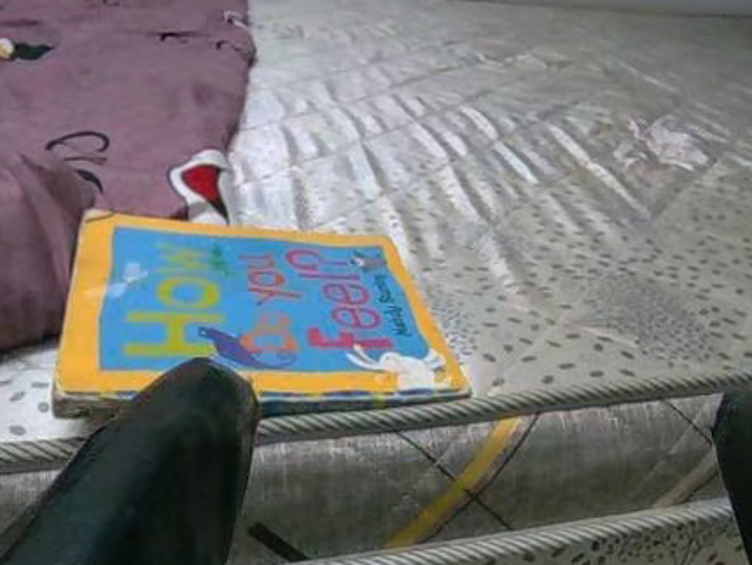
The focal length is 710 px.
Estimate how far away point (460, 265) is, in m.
0.496
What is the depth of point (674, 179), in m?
0.682
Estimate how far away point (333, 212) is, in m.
0.549
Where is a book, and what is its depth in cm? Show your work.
Position in the image: (249, 320)
Endpoints: (65, 314), (427, 308)
Span in the image = √((427 - 65)² + (314 - 308)²) = 362 px
True span ≈ 19.4 cm
Distance from the camera = focal length × true span / span in the image = 710 × 19.4 / 362 = 38.0 cm
